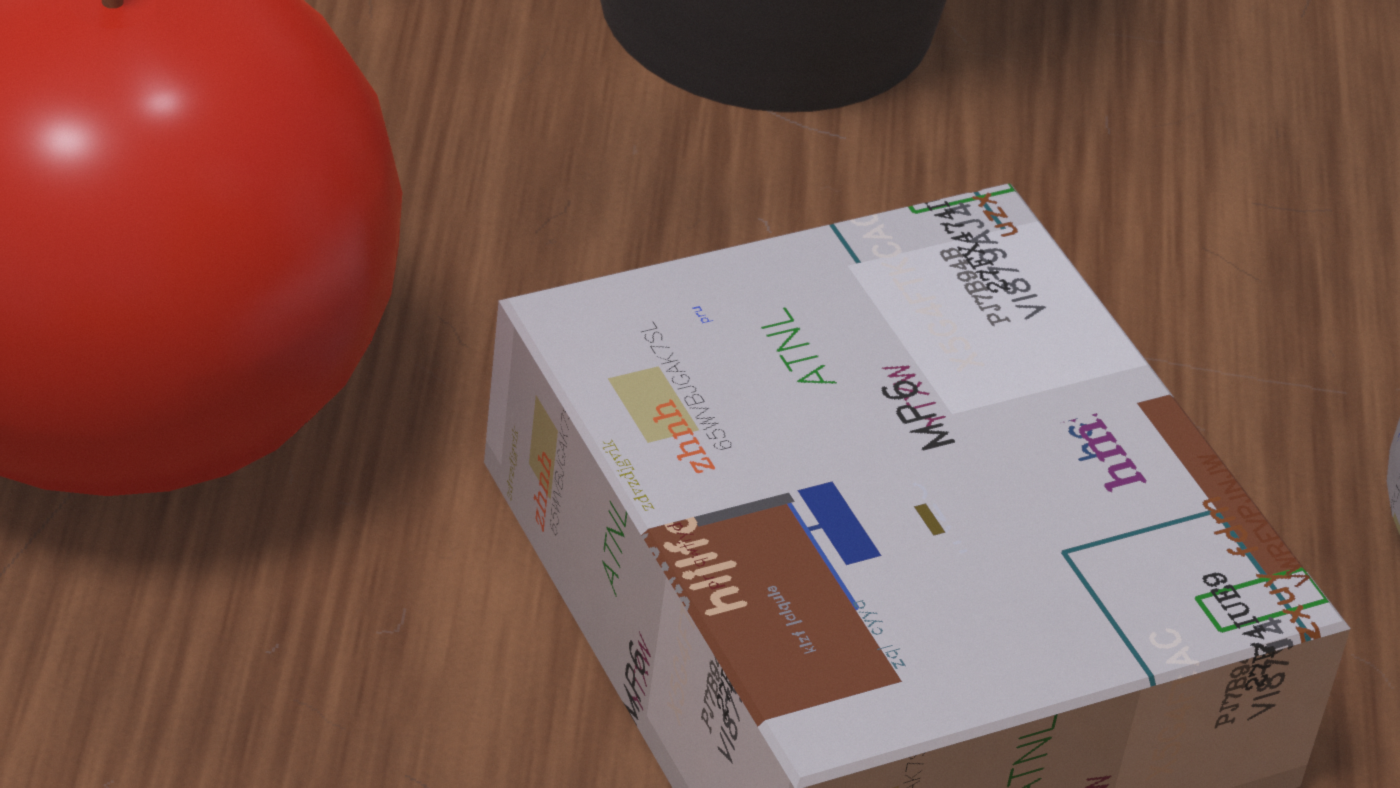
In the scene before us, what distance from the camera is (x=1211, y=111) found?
0.548m

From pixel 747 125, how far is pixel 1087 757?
0.136m

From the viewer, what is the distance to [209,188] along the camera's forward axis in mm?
429

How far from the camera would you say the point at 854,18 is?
52.5cm

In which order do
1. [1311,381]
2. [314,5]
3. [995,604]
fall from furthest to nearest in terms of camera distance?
[314,5], [1311,381], [995,604]

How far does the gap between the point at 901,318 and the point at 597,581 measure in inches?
1.97

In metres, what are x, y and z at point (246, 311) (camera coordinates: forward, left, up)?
(0.433, 0.051, 0.009)

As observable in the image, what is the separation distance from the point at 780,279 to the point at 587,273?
0.157 feet

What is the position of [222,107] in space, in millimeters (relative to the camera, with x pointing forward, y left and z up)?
(432, 54, 32)

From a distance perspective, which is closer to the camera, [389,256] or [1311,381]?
[389,256]

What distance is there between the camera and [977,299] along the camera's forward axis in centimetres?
46.9

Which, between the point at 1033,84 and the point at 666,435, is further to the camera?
the point at 1033,84

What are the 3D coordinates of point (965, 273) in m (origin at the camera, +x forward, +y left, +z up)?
(0.472, -0.033, 0.015)

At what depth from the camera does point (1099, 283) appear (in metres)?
0.518

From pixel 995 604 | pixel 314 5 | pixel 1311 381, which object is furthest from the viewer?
pixel 314 5

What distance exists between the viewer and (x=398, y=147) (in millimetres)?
523

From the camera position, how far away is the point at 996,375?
0.459 m

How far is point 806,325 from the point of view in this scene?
0.462 m

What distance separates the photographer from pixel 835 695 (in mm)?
418

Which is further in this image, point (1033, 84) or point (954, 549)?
point (1033, 84)

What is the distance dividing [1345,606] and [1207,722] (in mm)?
49

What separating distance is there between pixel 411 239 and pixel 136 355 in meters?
0.084

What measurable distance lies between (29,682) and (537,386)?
0.069 m
